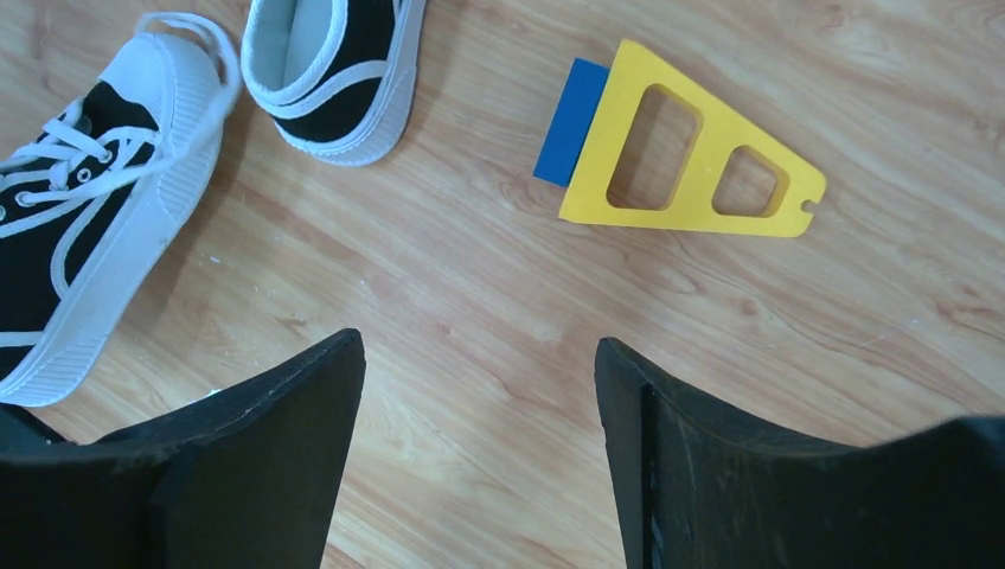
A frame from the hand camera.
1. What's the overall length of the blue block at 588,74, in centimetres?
Approximately 6.4 cm.
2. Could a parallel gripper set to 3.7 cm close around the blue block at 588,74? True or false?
True.
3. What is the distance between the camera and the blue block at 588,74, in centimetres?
Approximately 26.1 cm.
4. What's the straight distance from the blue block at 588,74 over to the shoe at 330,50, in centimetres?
Approximately 12.8 cm.
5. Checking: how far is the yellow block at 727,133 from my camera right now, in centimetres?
Approximately 25.8 cm.
